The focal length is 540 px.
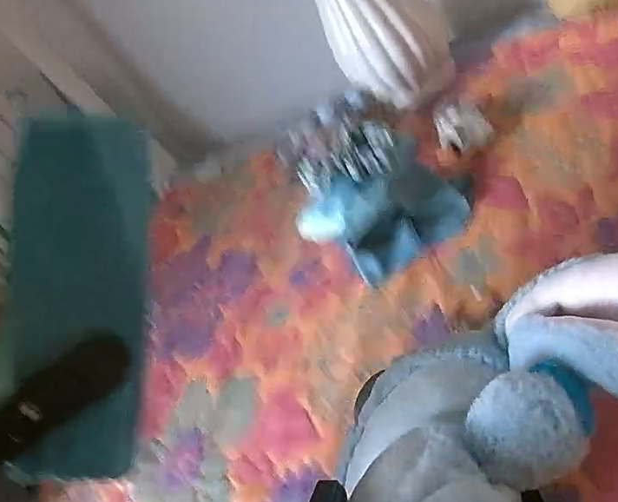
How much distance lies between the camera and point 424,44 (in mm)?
402

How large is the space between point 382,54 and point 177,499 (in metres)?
0.350

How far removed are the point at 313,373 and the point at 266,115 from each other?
1.449ft

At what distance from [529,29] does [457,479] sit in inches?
16.60

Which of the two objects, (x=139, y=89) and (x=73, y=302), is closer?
(x=73, y=302)

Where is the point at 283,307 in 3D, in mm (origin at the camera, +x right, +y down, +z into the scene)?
(-17, 37, 350)

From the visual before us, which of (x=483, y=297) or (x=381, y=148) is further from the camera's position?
(x=381, y=148)

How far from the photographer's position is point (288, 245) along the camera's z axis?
0.403m

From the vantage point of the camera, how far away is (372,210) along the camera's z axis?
29.3cm

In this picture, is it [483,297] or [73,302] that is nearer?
[73,302]

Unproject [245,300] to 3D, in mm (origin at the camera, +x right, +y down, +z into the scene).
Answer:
(-47, 35, 390)

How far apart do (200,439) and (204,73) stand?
0.462m

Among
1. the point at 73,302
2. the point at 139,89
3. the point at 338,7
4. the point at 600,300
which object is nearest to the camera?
the point at 600,300

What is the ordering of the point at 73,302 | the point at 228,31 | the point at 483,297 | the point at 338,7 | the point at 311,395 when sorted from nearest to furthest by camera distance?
1. the point at 73,302
2. the point at 483,297
3. the point at 311,395
4. the point at 338,7
5. the point at 228,31

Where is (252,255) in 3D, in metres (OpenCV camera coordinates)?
(-0.046, 0.003, 0.434)

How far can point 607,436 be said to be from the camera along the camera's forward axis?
0.156 m

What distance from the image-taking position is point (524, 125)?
318 millimetres

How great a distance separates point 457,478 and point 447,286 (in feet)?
0.585

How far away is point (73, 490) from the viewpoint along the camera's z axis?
0.394 metres

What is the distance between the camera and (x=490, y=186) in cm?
29.6

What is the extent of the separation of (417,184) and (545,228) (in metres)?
0.076

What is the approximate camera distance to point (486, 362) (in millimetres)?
130

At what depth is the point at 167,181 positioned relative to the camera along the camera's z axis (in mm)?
673
